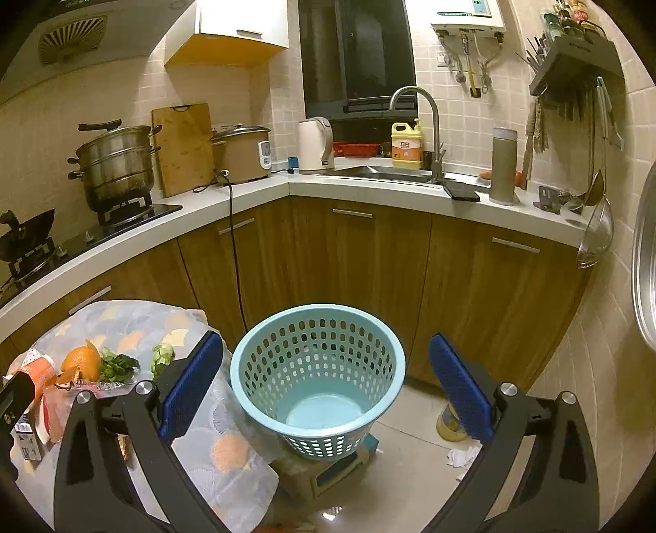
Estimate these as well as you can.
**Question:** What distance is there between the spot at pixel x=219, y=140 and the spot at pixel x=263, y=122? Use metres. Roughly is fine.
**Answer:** 0.47 metres.

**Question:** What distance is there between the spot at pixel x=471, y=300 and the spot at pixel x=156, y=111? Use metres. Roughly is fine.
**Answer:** 1.48 metres.

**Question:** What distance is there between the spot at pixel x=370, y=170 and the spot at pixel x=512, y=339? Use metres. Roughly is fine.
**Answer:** 0.93 metres.

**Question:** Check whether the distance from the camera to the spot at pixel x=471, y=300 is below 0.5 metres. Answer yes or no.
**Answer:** No.

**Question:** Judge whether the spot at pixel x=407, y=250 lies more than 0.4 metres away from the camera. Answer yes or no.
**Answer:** Yes.

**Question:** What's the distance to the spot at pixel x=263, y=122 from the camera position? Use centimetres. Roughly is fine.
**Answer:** 123 centimetres.

